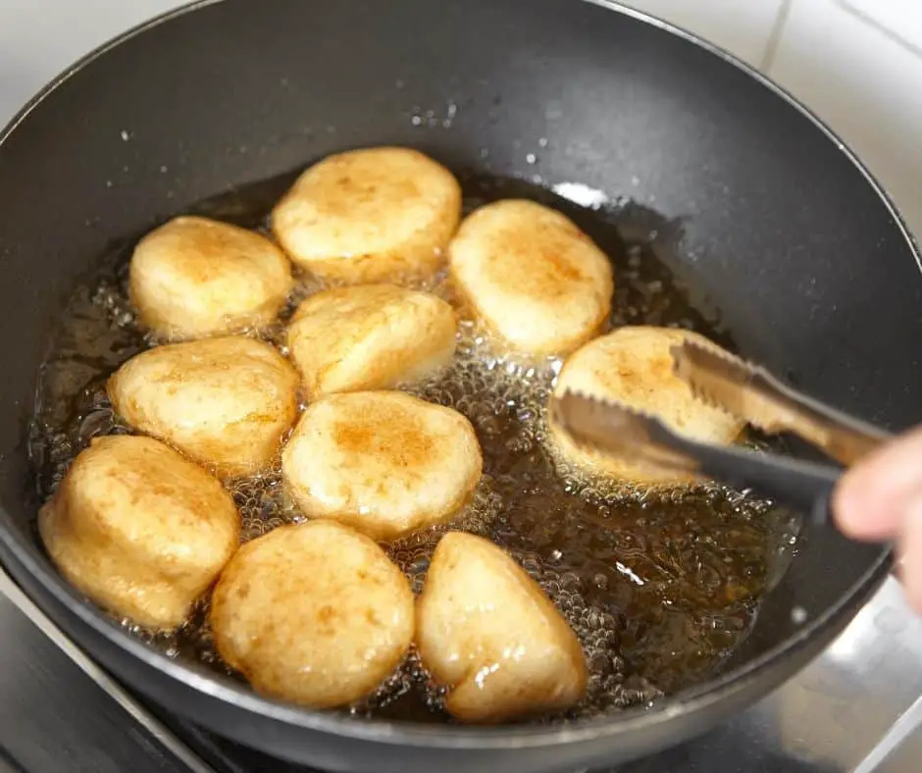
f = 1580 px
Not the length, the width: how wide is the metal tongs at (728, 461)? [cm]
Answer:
3.6 cm
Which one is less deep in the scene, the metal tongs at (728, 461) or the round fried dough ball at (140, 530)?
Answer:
The metal tongs
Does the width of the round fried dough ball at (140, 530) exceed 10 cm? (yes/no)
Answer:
No
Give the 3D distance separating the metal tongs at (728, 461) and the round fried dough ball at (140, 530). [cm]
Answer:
18.8 cm
